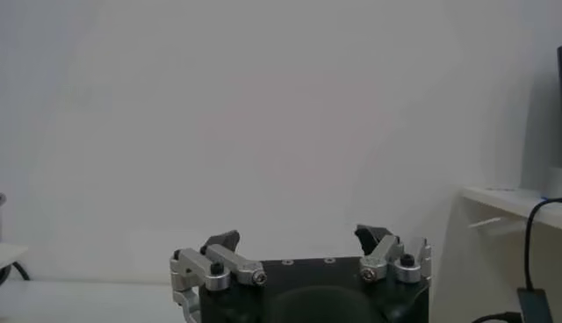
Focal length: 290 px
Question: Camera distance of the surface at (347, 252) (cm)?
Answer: 57.6cm

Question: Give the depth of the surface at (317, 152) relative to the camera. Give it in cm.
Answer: 54.7cm

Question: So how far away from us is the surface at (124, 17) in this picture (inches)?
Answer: 20.2in

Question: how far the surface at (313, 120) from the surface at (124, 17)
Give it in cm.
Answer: 38.6cm

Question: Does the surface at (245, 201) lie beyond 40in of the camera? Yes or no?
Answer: no

